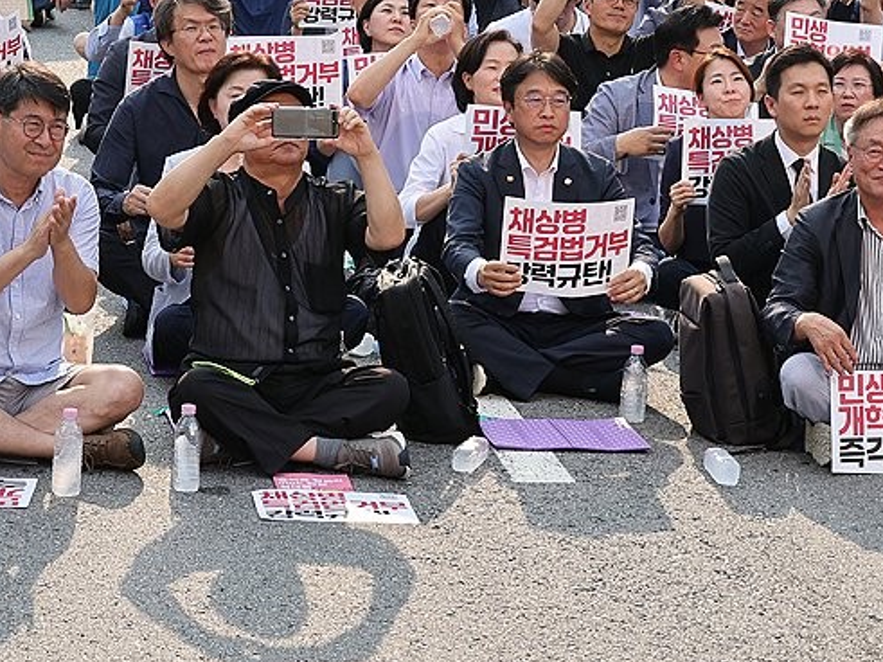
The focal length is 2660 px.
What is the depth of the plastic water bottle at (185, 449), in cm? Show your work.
Edge pixels: (187, 404), (186, 493)
True size: about 24.4 cm
Apparent size = sqrt((187 - 186)^2 + (493 - 404)^2) = 89 px
Depth = focal length * true size / apparent size = 2660 * 24.4 / 89 = 729.3 cm
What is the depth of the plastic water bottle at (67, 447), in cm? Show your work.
Edge pixels: (71, 407), (65, 498)
True size: about 24.7 cm
Apparent size = sqrt((71 - 65)^2 + (498 - 407)^2) = 91 px
Depth = focal length * true size / apparent size = 2660 * 24.7 / 91 = 722.0 cm
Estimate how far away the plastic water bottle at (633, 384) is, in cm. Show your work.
Edge pixels: (638, 344), (631, 424)
True size: about 24.8 cm
Apparent size = sqrt((638 - 631)^2 + (424 - 344)^2) = 80 px
Depth = focal length * true size / apparent size = 2660 * 24.8 / 80 = 824.6 cm
